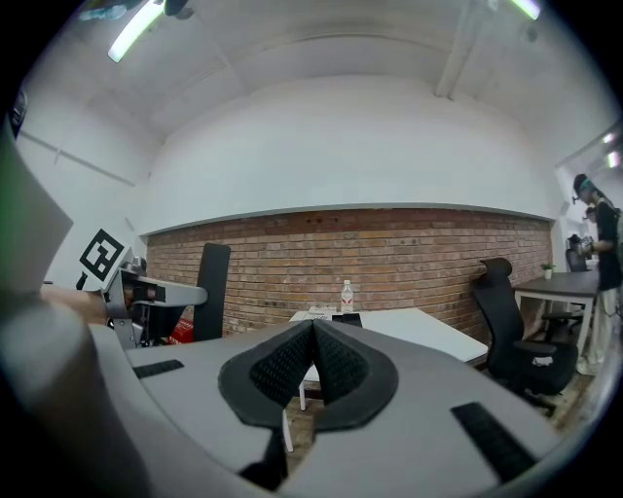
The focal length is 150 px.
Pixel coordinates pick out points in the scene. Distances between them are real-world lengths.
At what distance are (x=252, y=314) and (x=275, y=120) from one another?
5.376 ft

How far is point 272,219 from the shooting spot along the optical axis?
1.097 metres

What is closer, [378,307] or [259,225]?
[378,307]

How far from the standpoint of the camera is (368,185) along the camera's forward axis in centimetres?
85.4

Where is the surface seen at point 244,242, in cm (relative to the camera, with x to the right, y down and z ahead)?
(-53.7, -4.5, 111.8)

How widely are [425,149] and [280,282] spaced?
1470 mm

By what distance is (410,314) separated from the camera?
745mm

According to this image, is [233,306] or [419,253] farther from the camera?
[233,306]

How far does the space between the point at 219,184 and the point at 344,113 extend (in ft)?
3.896

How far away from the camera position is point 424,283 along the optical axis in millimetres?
845

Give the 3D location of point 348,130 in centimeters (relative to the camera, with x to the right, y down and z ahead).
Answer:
(27.9, -88.8, 92.2)

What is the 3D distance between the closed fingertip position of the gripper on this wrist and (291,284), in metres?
0.935

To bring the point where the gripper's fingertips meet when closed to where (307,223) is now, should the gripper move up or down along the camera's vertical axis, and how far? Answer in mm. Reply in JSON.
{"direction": "up", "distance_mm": 233}

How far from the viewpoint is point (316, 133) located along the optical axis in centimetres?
95.4

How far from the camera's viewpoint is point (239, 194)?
997mm

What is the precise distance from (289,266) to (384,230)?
710mm

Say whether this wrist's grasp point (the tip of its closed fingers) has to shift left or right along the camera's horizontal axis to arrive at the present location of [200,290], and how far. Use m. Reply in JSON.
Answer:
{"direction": "left", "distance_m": 0.158}

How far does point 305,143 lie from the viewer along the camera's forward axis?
0.957m

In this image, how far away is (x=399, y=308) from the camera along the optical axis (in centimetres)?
85.7

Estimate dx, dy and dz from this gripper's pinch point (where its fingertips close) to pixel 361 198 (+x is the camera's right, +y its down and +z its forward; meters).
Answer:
(0.311, -0.356, 0.746)

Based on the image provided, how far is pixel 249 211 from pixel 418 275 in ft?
4.067

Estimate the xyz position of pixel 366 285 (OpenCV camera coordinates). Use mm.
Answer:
(358, 245, 918)

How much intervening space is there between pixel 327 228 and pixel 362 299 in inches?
21.07

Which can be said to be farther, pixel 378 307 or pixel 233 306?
pixel 233 306

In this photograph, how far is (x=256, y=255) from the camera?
1.086m
